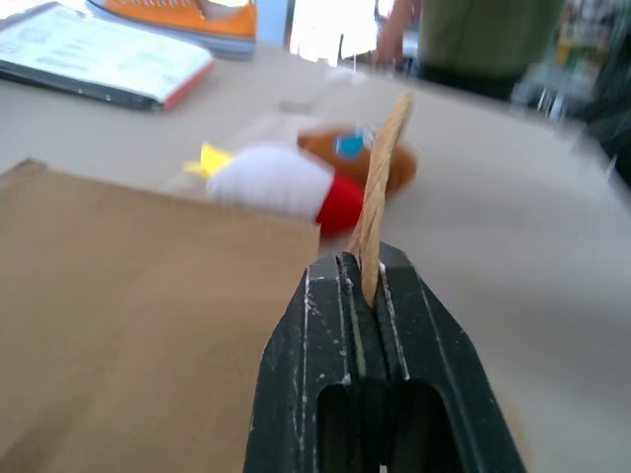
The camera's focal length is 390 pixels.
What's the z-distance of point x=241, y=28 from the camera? Estimated at 61.0cm.
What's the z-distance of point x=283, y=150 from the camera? Estimated at 27.3cm.
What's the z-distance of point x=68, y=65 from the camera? Estimated at 41.1cm.
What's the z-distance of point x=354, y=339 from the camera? Estimated at 6.1cm.
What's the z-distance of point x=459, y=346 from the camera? Estimated at 6.0cm.
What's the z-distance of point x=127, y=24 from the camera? Estimated at 58.4cm.
